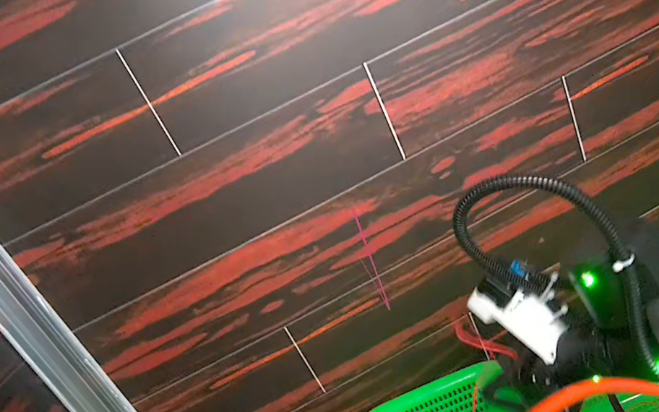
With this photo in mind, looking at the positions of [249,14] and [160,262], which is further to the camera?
[160,262]

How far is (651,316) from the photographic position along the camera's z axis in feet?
0.92

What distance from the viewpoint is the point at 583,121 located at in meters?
0.60

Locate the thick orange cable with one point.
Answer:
(622,385)

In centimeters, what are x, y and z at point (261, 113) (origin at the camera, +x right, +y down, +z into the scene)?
(-6.6, -9.1, 57.7)

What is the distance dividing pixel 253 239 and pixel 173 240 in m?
0.09

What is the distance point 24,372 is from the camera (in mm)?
604

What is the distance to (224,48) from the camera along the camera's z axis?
563 mm

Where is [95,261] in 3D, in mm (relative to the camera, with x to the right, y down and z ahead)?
(-248, 63, 599)

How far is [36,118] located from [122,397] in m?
0.30

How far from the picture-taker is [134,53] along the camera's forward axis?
0.56 metres

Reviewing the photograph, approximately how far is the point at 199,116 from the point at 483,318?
14.36 inches

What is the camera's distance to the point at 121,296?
609 mm

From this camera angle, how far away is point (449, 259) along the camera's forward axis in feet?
2.05

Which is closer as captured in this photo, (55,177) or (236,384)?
(55,177)

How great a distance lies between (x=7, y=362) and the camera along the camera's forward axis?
0.59m

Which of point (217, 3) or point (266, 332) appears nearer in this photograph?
point (217, 3)

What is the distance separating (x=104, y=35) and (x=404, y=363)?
48.5 centimetres
